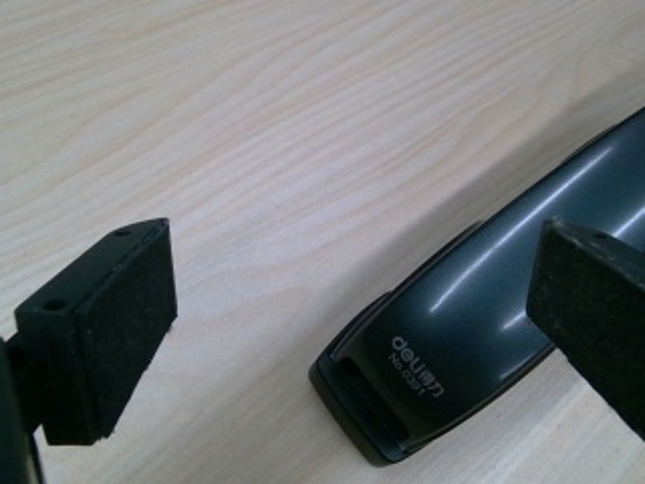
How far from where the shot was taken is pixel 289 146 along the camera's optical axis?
219 millimetres

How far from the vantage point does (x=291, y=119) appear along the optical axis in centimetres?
22.7

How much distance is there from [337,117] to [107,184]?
0.387 ft

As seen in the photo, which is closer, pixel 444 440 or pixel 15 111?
pixel 444 440

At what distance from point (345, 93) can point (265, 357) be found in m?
0.15

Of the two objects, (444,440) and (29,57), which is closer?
(444,440)

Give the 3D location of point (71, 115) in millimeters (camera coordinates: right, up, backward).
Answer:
(-121, 61, -209)

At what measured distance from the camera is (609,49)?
297mm

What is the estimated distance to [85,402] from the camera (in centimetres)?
6.9

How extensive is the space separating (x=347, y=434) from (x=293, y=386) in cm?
2.7

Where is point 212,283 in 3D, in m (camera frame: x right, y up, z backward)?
(-0.046, -0.017, -0.181)

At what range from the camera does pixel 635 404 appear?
7.0 centimetres

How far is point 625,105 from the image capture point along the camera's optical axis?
0.27 m

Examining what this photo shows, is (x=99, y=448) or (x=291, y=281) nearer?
(x=99, y=448)

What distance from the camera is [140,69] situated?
0.23m

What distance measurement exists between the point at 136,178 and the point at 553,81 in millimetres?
252

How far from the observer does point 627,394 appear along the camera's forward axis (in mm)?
71
